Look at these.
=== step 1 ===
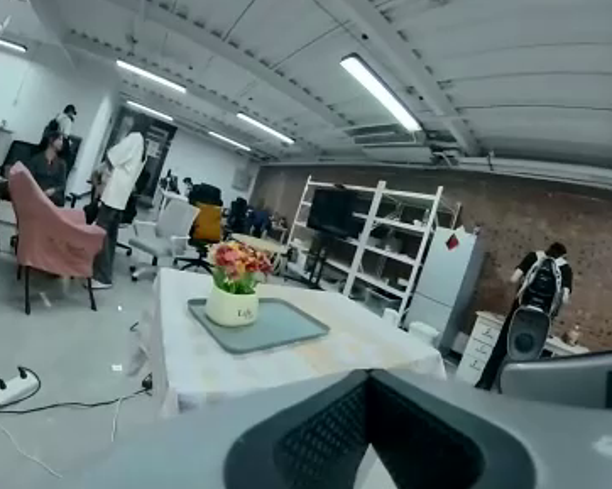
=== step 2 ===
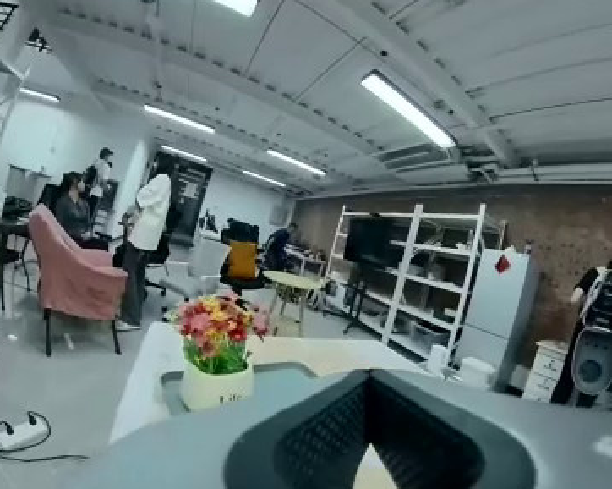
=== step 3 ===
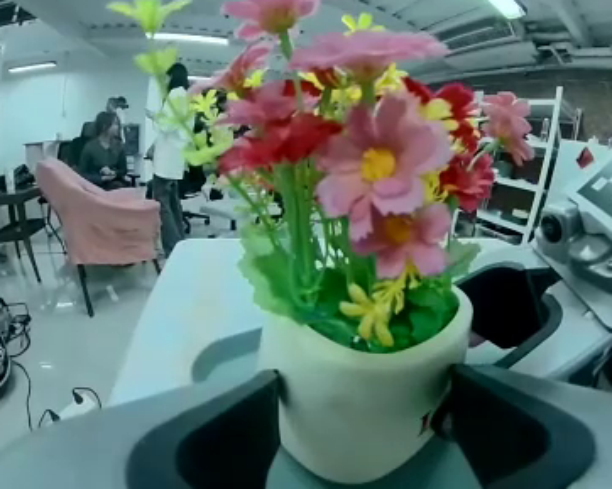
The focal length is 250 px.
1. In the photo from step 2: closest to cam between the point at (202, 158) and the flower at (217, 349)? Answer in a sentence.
It's the flower at (217, 349).
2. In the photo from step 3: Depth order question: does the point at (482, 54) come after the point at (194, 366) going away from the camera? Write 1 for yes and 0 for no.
1
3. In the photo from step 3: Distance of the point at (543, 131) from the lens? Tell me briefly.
About 1.68 metres from the camera.
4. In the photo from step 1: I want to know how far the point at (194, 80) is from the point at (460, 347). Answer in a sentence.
I get 6.23 metres.
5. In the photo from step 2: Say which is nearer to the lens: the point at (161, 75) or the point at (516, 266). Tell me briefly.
The point at (516, 266), by the look of it.
